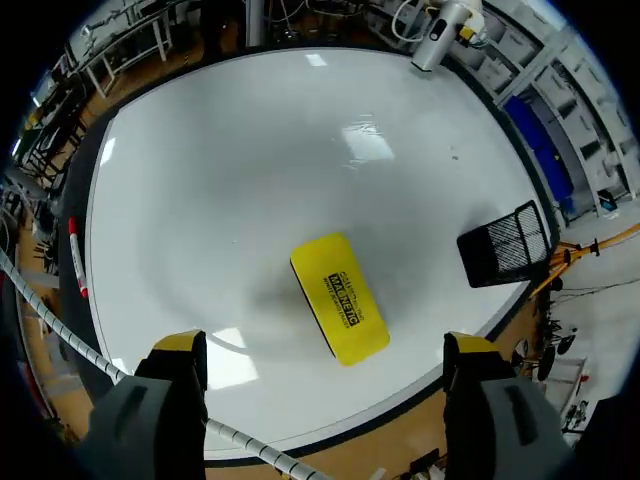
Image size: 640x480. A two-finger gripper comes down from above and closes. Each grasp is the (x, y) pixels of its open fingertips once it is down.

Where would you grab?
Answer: [[300, 316], [371, 283]]

